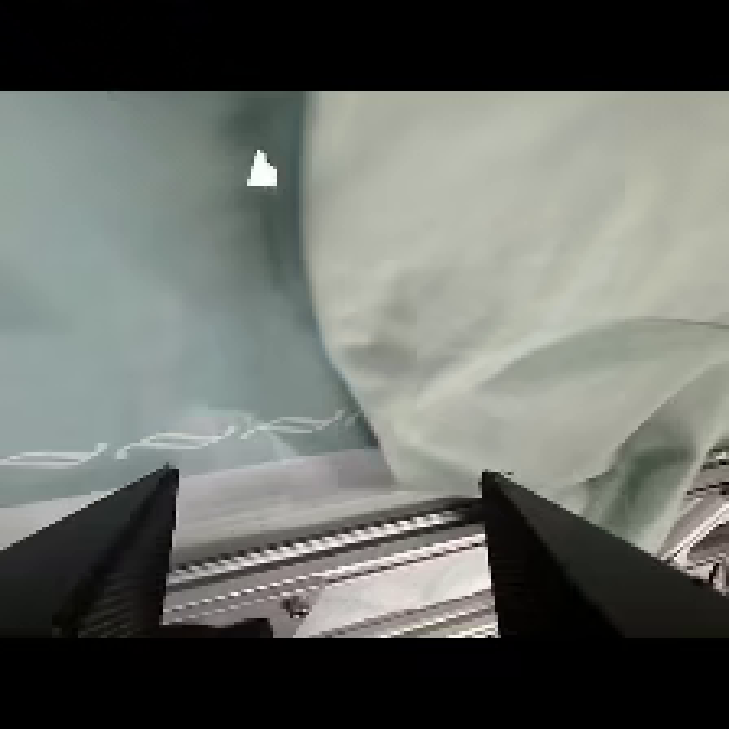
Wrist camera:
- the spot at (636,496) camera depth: 0.414 meters.
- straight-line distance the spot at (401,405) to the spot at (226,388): 0.068 meters.
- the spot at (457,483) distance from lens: 0.326 meters.
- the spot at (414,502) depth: 0.334 meters.
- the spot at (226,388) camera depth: 0.228 meters.
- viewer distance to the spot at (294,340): 0.223 meters.
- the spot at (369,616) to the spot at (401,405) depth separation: 0.147 meters.
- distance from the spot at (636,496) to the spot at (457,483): 0.140 meters.
